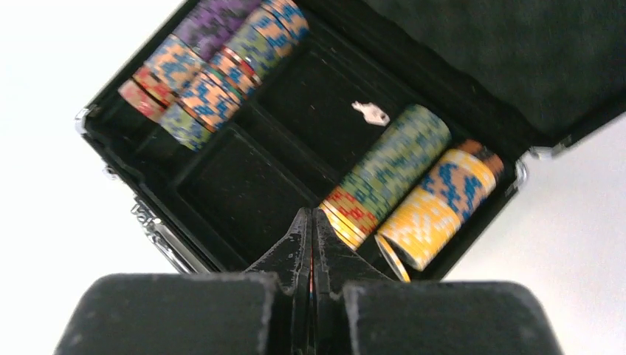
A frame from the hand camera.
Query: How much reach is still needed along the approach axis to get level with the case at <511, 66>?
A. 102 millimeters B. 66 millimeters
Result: A. 102 millimeters
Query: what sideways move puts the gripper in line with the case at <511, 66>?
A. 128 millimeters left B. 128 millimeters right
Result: B. 128 millimeters right
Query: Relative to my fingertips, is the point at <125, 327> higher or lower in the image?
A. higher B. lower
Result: B. lower
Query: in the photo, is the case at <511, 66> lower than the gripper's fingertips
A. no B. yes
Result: A. no
